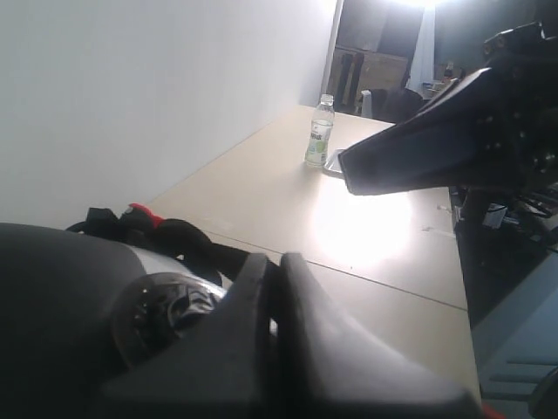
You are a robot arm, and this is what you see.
(1) The green label located at column 320, row 133 and point column 46, row 72: which is further from the camera?
Solution: green label located at column 320, row 133
(2) Range to point column 208, row 173? (in cm) Digits only.
Solution: 79.1
(3) From where this photo was taken, how far away is point column 289, row 284? (in cm) Digits only.
Solution: 9.9
(4) Next, the distance between point column 289, row 284 and the green label located at column 320, row 133. (in cm) Digits only.
Solution: 80.3
(5) Q: distance between point column 159, row 147 and point column 46, row 72? (in cm) Digits only.
Solution: 22.0
(6) How far is point column 288, row 47 from where the picture was taken? (in cm) Digits only.
Solution: 105.4
(7) delta depth point column 420, row 204 vs point column 435, row 337? (in cm) Digits only.
Solution: 30.2
